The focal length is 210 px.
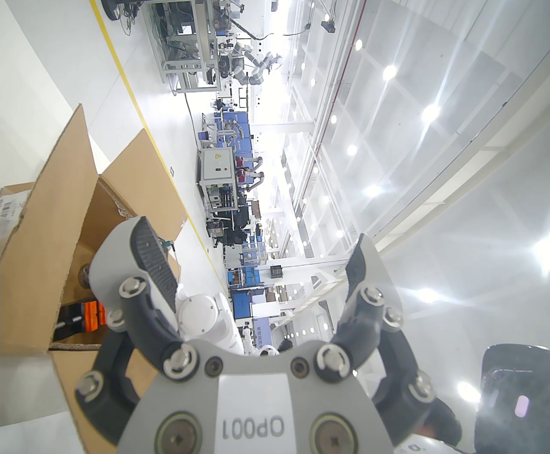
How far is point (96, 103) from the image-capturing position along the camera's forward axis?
4.703 feet

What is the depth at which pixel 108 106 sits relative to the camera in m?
1.587

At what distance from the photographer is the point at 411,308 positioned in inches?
142.56

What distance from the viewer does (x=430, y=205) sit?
10.314 feet

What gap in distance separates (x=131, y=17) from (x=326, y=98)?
15.704ft

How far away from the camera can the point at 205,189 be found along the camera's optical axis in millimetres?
4768

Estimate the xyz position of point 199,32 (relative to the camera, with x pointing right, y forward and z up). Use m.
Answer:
(-0.782, 2.440, 2.412)

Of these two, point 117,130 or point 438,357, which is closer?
point 117,130

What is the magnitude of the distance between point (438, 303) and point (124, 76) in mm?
5064

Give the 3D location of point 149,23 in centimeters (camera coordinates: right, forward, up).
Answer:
(-139.4, 235.0, 249.4)

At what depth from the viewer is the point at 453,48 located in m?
2.495

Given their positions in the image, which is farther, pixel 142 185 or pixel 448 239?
pixel 448 239

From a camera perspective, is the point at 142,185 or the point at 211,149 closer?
the point at 142,185

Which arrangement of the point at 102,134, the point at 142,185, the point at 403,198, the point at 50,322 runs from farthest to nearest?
1. the point at 403,198
2. the point at 102,134
3. the point at 142,185
4. the point at 50,322

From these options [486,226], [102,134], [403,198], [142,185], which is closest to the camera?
[142,185]

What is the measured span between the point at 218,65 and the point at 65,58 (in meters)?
2.718

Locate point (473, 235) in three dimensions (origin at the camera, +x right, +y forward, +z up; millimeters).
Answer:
(2849, 2575, -159)

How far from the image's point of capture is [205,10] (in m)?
2.347

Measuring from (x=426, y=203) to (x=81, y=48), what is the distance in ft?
14.190

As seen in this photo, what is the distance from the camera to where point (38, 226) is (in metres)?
0.167

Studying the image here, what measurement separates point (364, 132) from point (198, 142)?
12.656 ft

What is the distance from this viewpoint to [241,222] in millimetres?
5551

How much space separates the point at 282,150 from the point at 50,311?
306.41 inches
